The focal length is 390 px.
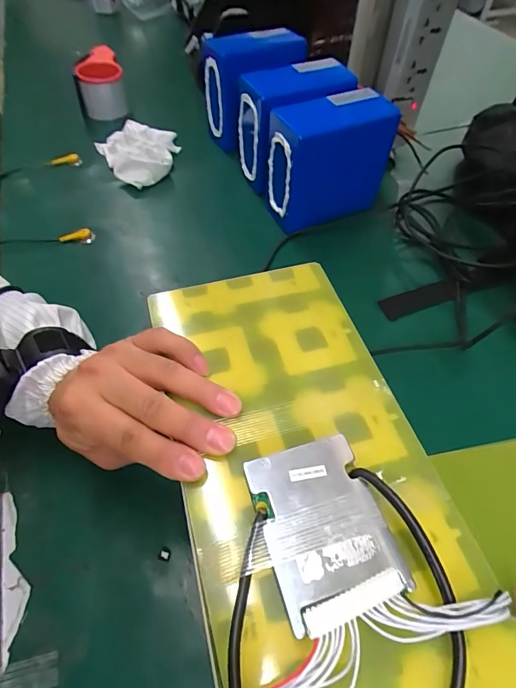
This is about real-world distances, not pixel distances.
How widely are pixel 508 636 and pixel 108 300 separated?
1.636 feet

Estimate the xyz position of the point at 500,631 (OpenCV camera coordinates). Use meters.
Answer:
(0.112, 0.134, 0.183)

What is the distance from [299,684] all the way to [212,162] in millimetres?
705

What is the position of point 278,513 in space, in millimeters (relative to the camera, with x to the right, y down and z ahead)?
(11, 86, 201)

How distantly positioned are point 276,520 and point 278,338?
122 millimetres

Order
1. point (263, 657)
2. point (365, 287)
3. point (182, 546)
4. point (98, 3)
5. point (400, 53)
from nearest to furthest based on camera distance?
point (263, 657) → point (182, 546) → point (365, 287) → point (400, 53) → point (98, 3)

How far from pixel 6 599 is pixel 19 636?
0.030m

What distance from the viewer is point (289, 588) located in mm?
182

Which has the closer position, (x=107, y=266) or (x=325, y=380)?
(x=325, y=380)

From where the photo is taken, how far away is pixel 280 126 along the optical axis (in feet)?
1.612

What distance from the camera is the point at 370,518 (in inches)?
7.87

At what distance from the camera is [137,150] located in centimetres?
60.2

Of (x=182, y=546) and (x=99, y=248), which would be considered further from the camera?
(x=99, y=248)

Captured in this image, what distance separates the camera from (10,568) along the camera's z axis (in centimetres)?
31.6

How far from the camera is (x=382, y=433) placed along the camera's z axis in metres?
0.241

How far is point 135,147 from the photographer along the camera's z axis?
1.991 ft

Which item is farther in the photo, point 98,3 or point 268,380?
point 98,3

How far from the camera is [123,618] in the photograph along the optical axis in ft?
0.992

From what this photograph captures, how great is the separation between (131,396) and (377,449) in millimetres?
148

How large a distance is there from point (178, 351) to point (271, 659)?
6.57 inches

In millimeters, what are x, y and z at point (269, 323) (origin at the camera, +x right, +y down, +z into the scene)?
(8, -15, 286)

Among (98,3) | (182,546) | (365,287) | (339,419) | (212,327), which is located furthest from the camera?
(98,3)

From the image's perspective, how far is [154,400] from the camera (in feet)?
0.748
